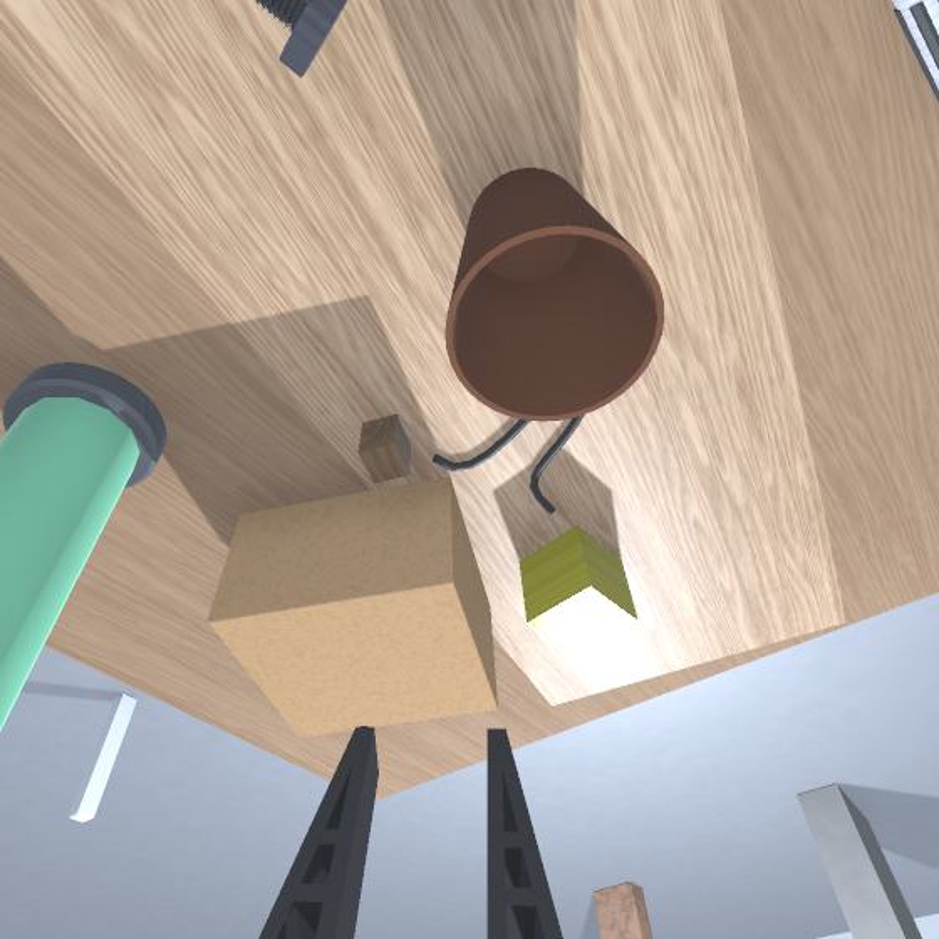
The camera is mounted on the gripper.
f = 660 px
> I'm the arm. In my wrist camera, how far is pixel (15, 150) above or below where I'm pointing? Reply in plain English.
In the end effector frame, the vertical misalignment between the approach axis and pixel (15, 150) is 10.1 centimeters up.
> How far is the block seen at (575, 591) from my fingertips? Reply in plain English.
The Euclidean distance from the gripper fingertips to the block seen at (575, 591) is 34.7 centimeters.
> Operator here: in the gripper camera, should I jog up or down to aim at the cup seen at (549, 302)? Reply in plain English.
For pointing at the cup seen at (549, 302), the required shift in the wrist image is up.
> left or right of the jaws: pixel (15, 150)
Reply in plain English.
Relative to my fingers, pixel (15, 150) is on my left.
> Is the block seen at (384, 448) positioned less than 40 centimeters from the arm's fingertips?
Yes
